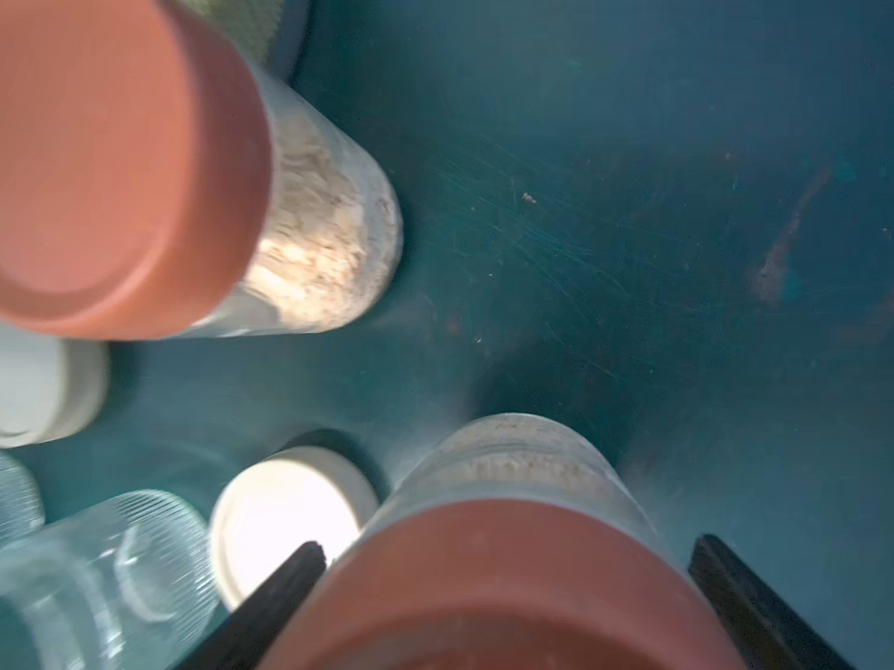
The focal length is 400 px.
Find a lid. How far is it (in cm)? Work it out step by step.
Position in the image: (301, 497)
Opposite edges: (210, 552), (365, 478)
Size in the image = sqrt((365 - 210)^2 + (552 - 478)^2) = 172 px
True size ≈ 7.7 cm
Distance from the camera = focal length * true size / size in the image = 400 * 7.7 / 172 = 17.9 cm
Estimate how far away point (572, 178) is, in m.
0.179
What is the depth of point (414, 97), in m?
0.192
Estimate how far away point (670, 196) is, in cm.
17.2
